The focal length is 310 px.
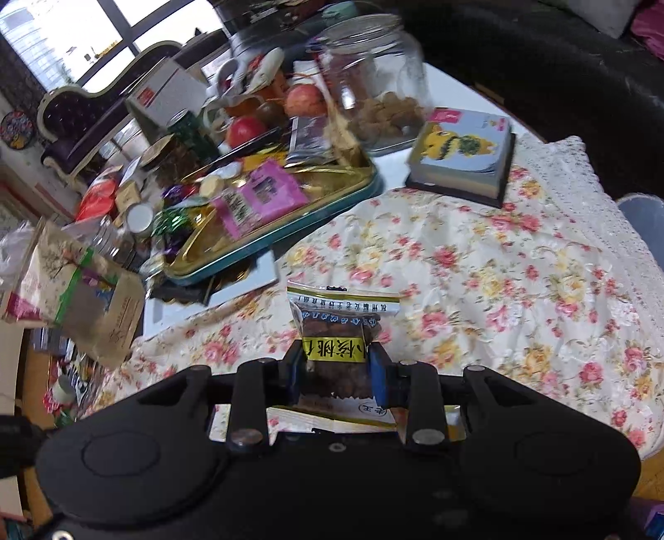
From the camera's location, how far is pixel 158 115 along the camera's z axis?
444 mm

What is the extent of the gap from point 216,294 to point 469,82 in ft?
3.510

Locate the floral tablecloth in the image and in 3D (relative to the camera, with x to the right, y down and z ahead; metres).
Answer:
(498, 283), at (0.151, 0.009, 0.268)

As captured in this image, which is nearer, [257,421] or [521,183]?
[257,421]

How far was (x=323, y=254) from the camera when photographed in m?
0.337

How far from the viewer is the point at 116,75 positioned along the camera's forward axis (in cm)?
160.4

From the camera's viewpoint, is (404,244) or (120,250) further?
(120,250)

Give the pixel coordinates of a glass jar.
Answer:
[374, 83]

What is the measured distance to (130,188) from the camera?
0.494m

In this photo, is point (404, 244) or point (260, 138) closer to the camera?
point (404, 244)

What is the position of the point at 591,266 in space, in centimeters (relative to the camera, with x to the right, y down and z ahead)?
(24.8, -0.7, 23.2)

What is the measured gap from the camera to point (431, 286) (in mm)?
288

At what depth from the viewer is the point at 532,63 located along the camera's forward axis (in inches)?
20.66

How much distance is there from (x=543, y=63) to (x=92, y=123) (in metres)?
2.712

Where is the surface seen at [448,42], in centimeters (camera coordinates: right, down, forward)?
(34.5, -73.5, 73.9)

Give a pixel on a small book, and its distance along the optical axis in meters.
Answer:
(465, 154), 0.316 meters

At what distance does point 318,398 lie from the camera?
0.419 feet

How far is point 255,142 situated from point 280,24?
3.169 feet

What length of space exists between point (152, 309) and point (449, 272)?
1.289ft

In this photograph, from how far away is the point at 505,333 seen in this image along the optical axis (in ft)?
0.805
